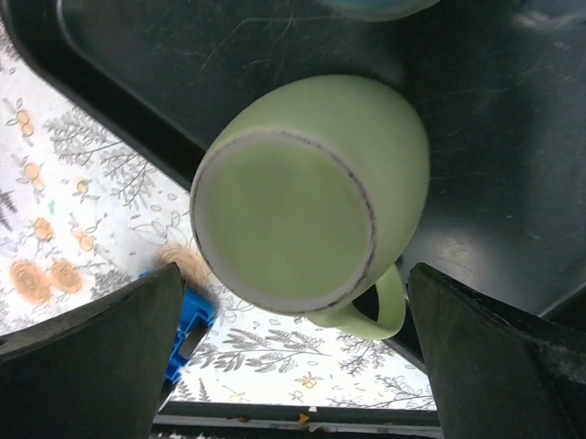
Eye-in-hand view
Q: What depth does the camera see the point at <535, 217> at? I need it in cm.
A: 18.5
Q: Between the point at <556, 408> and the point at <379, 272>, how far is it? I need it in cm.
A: 5.8
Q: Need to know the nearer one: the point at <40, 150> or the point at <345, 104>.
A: point at <345, 104>
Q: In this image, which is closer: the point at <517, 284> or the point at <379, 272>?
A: point at <379, 272>
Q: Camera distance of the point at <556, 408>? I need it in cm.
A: 6.2
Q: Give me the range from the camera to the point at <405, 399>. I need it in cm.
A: 24.4
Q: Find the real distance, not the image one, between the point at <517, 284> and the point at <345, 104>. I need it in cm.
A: 14.2
